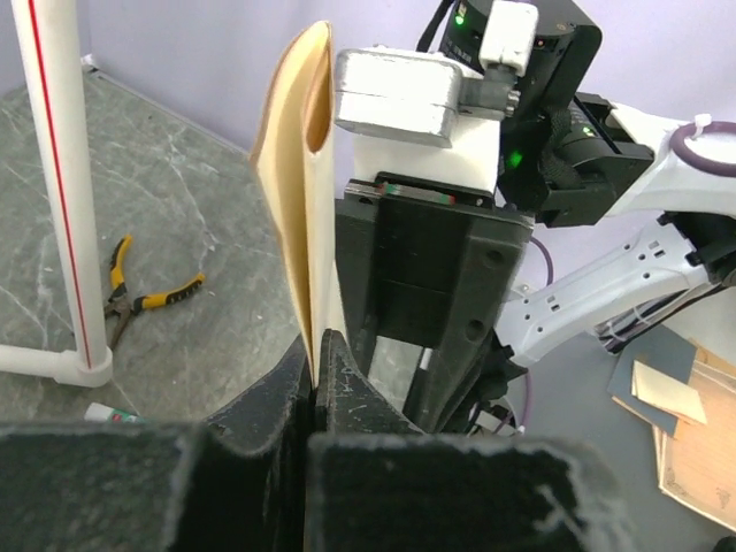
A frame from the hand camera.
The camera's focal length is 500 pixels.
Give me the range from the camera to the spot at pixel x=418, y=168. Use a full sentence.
In camera coordinates, the spot at pixel x=418, y=168 has a depth of 20.2 centimetres.
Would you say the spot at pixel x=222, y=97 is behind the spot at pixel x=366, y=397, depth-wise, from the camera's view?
Yes
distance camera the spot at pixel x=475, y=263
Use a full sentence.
From the lens, the spot at pixel x=475, y=263 is about 19.8 centimetres away.
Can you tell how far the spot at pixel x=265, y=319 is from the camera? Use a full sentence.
From where the picture was taken, the spot at pixel x=265, y=319 is about 62.8 centimetres away.
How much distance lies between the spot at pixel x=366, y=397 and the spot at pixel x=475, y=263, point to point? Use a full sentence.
A string stretched from the spot at pixel x=366, y=397 to the spot at pixel x=475, y=263 would measure 11.7 centimetres.
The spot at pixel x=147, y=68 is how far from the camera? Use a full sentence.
In camera coordinates, the spot at pixel x=147, y=68 has a depth of 81.5 centimetres.
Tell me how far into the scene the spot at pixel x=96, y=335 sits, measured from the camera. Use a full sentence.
From where the picture was taken, the spot at pixel x=96, y=335 is about 42.3 centimetres away.
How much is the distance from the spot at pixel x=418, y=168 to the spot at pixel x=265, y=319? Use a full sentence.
A string stretched from the spot at pixel x=418, y=168 to the spot at pixel x=265, y=319 would measure 46.3 centimetres.
